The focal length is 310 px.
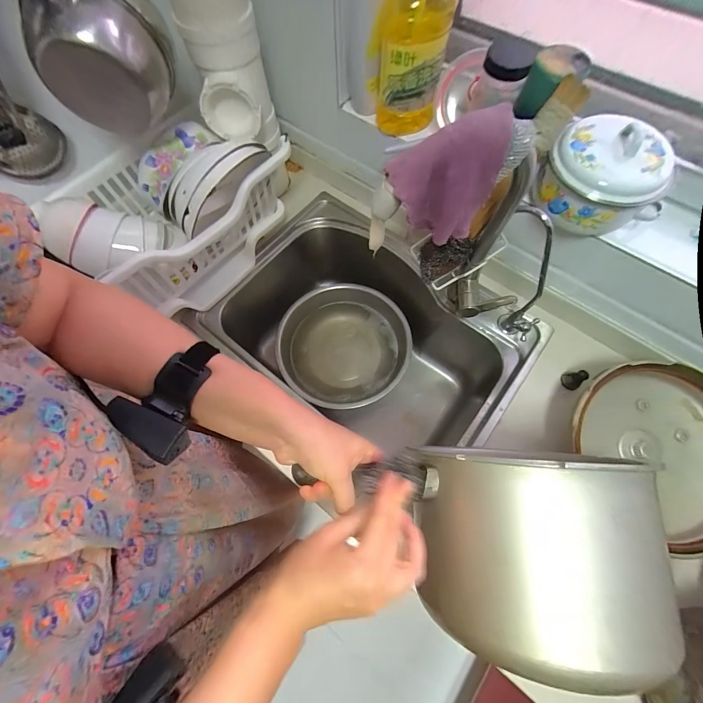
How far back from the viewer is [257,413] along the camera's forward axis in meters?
0.284

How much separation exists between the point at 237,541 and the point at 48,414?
0.365m

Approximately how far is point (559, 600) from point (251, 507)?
41.3 cm

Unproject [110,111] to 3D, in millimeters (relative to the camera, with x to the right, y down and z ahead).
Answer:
(-322, -320, 420)

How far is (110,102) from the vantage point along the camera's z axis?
0.408 m

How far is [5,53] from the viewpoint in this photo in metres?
0.441

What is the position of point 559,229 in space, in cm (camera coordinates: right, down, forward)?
(31.1, -18.2, 47.0)

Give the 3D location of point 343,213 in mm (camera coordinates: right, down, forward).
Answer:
(-19, -320, 728)

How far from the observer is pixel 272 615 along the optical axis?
24.6cm

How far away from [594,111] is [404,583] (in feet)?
2.096

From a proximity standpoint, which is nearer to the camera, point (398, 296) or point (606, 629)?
point (606, 629)

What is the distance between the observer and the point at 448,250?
20.15 inches

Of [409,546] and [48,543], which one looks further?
[409,546]

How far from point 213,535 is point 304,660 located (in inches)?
49.48

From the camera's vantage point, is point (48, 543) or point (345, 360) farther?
point (345, 360)

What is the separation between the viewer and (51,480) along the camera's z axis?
0.196 meters

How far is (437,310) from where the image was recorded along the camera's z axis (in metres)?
0.727

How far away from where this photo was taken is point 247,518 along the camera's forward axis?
48.3cm

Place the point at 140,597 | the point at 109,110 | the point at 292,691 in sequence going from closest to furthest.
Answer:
the point at 140,597 < the point at 109,110 < the point at 292,691

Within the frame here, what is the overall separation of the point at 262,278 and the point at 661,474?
2.962ft

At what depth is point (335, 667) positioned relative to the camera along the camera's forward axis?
1.179m

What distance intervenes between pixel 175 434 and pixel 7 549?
0.109 m

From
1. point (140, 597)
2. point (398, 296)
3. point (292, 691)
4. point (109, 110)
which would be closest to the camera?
point (140, 597)
